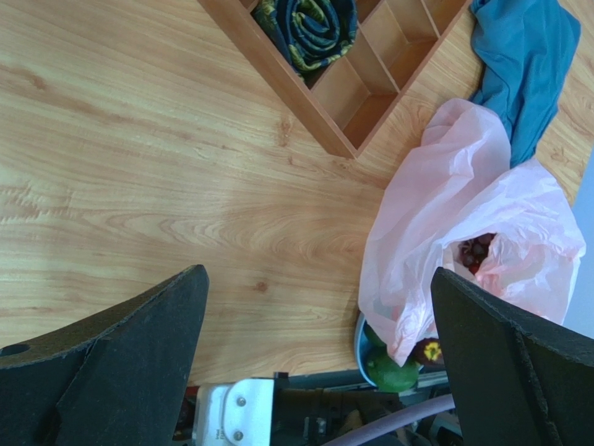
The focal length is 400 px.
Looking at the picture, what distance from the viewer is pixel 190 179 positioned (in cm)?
37.5

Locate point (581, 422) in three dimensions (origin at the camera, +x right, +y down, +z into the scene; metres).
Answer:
(0.045, 0.032, 0.060)

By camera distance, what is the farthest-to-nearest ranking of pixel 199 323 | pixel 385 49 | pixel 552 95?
pixel 552 95, pixel 385 49, pixel 199 323

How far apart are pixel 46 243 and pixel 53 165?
62mm

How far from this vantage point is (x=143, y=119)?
341 mm

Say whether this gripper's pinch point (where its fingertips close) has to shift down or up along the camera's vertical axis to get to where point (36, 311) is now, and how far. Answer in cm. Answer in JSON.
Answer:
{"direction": "down", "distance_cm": 5.0}

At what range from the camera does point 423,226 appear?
0.397m

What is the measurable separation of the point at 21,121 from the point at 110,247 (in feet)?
0.374

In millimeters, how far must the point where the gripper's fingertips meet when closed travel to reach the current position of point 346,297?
392

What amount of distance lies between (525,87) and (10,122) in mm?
622

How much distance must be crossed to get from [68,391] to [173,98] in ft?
1.043

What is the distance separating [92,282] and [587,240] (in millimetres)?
973

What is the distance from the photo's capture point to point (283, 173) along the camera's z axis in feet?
1.406

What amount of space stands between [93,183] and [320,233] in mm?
244

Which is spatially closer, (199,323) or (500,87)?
(199,323)

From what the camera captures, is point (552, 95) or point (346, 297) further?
point (552, 95)

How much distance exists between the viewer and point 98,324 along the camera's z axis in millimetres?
92

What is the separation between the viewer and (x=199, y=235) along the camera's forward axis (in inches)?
15.49

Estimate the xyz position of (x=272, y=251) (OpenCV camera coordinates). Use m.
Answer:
(-0.026, 0.032, 0.445)

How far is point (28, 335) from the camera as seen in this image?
1.092 feet

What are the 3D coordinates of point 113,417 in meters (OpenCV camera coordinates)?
(-0.038, 0.040, 0.084)

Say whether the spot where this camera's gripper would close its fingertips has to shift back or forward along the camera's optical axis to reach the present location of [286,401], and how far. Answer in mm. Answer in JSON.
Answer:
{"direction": "forward", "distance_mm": 184}

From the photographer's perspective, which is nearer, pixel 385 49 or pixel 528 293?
pixel 385 49

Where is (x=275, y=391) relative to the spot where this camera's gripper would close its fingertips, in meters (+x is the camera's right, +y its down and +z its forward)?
(-0.027, 0.124, 0.195)

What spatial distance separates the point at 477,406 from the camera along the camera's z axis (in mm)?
102

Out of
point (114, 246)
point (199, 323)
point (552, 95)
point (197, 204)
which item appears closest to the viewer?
point (199, 323)

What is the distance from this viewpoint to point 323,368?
0.537 metres
